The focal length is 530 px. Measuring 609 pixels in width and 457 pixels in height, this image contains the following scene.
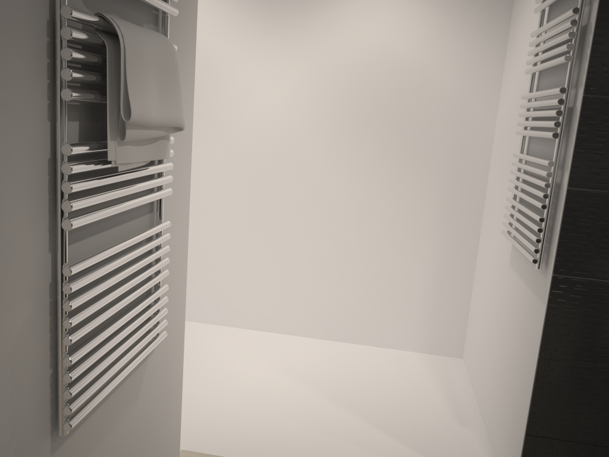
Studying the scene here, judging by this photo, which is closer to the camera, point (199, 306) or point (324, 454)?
point (324, 454)

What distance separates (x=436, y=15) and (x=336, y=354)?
6.16ft

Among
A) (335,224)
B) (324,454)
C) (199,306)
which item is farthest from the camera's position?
(199,306)

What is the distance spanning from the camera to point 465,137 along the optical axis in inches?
110

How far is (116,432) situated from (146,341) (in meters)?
0.24

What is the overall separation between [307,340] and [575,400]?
1.61 m

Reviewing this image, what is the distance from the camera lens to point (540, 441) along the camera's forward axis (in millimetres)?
1769

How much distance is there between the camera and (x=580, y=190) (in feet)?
5.30

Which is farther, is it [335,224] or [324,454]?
[335,224]

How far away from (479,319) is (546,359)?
0.96 m

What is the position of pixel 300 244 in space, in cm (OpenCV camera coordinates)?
(-3, 19, 301)

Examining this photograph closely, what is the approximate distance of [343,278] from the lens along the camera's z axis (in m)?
3.01

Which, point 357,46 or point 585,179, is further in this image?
point 357,46

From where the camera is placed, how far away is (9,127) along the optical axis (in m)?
0.84

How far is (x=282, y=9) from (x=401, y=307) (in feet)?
5.77

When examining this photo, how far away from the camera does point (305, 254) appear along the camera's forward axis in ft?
9.91

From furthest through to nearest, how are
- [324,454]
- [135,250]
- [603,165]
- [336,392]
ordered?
1. [336,392]
2. [324,454]
3. [603,165]
4. [135,250]

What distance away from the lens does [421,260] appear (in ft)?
9.61

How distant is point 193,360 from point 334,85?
63.9 inches

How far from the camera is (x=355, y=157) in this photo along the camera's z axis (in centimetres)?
289

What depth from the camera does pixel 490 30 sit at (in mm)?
2677

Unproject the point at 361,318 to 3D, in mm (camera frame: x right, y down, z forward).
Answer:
(331, 615, 3036)

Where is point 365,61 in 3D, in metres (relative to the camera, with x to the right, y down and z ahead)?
(0.32, -0.79, 2.79)
